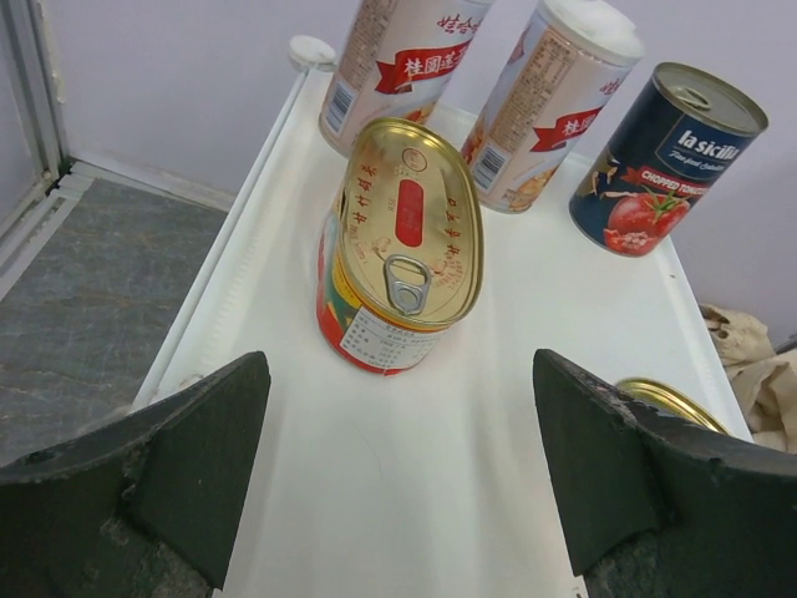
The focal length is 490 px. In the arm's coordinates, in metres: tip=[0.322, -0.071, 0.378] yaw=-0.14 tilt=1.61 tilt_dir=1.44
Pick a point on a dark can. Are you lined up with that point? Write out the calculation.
Dark can: at (690, 123)
Spot straight below the gripper: (345, 443)
Offset right in the image: about 0.162 m
Offset up in the image: about 0.173 m
Image right, in the arm's axes = (cos(yaw), sin(yaw)) = (cos(-0.14), sin(-0.14)) = (0.990, -0.140)
Image up, in the arm's axes = (-sin(yaw), cos(yaw)) = (0.140, 0.990)
Move = offset right * image right + offset up * image up = 0.162 * (0.990, -0.140) + 0.173 * (0.140, 0.990) = (0.185, 0.149) m
Target = tip + move = (0.322, -0.071) + (0.185, 0.149) = (0.507, 0.078) m
Length of the move = sqrt(0.185^2 + 0.149^2) = 0.238 m
Lined up (within 0.02 m)? 0.238 >= 0.02, so no
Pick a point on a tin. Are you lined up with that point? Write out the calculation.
Tin: at (400, 254)
Spot straight below the gripper: (345, 443)
Offset right in the image: about 0.009 m
Offset up in the image: about 0.072 m
Image right, in the arm's axes = (cos(yaw), sin(yaw)) = (cos(-0.14), sin(-0.14)) = (0.990, -0.140)
Image up, in the arm's axes = (-sin(yaw), cos(yaw)) = (0.140, 0.990)
Move = offset right * image right + offset up * image up = 0.009 * (0.990, -0.140) + 0.072 * (0.140, 0.990) = (0.019, 0.070) m
Target = tip + move = (0.322, -0.071) + (0.019, 0.070) = (0.341, -0.001) m
Length of the move = sqrt(0.019^2 + 0.070^2) = 0.073 m
Lined up (within 0.02 m)? 0.073 >= 0.02, so no
